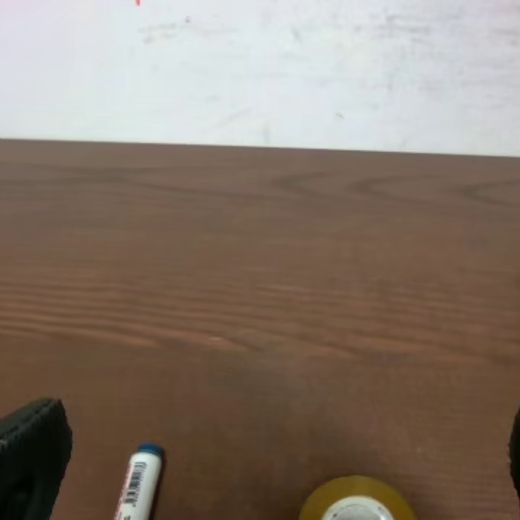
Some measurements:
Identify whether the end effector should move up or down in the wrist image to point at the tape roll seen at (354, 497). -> Down
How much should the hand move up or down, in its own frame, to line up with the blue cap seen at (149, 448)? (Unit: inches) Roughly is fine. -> 5 inches down
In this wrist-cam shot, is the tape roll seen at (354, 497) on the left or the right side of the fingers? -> Right
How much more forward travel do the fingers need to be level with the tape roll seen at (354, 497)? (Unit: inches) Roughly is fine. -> 3 inches
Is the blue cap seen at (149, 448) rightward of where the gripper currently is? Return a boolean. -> False
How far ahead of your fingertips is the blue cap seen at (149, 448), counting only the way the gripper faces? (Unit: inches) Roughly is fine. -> 4 inches
